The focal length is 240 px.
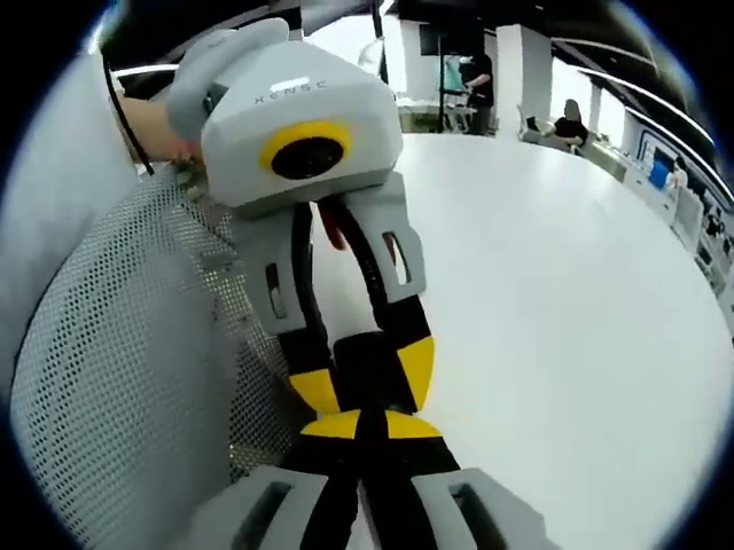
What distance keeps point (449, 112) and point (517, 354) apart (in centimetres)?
220.7

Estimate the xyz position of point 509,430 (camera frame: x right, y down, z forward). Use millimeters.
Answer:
(89, 85, 115)

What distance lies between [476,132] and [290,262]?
2462mm

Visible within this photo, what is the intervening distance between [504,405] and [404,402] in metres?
0.070

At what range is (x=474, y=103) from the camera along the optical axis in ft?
4.865

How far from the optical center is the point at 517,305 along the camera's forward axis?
0.176 metres

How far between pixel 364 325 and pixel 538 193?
1.263 feet

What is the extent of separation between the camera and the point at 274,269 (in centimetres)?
10.0

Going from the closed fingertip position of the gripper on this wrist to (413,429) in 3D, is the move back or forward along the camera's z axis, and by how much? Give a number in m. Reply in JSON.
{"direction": "back", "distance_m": 0.046}

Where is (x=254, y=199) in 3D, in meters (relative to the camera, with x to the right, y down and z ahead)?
(-0.040, -0.033, 0.074)

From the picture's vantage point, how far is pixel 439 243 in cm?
23.5

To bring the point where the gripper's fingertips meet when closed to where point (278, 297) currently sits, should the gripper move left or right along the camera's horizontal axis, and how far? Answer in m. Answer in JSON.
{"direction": "left", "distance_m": 0.051}

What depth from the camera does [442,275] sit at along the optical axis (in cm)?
20.5

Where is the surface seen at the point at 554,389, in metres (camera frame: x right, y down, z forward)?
(0.133, 0.068, 0.125)

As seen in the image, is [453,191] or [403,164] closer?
[453,191]

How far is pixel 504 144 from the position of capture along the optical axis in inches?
21.42

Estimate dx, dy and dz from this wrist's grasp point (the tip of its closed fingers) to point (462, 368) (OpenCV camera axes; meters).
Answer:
(0.052, -0.006, 0.021)

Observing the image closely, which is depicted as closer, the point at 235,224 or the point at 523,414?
the point at 235,224

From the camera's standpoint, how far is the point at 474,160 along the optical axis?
1.362 feet

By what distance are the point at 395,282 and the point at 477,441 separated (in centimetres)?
10.8

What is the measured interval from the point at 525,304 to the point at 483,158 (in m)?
0.415

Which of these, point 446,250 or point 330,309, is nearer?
point 330,309

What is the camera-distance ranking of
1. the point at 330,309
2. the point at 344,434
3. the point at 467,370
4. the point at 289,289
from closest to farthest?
the point at 344,434 < the point at 289,289 < the point at 467,370 < the point at 330,309

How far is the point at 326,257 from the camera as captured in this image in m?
0.235

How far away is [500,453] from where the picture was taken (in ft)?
0.349

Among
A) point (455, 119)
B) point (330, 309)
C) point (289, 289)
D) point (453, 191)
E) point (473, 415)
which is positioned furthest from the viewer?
point (455, 119)

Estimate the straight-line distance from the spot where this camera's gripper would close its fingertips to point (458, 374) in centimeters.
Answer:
5.2
